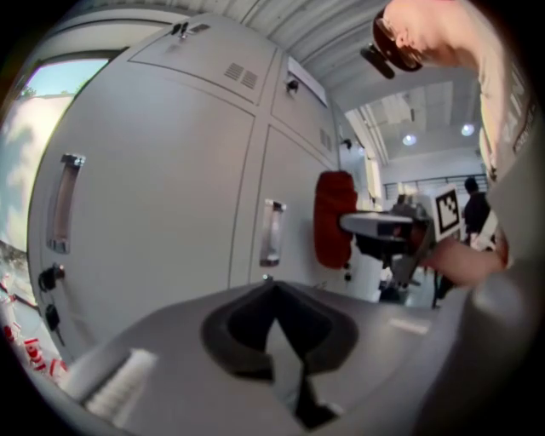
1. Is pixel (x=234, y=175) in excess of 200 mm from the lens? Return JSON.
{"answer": false}
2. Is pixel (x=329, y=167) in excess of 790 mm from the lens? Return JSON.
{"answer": false}
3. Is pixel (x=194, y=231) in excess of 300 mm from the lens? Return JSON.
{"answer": false}
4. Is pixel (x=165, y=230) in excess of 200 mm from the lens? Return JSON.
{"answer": false}
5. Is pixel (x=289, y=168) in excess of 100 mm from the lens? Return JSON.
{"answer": true}
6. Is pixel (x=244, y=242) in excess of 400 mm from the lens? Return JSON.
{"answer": false}
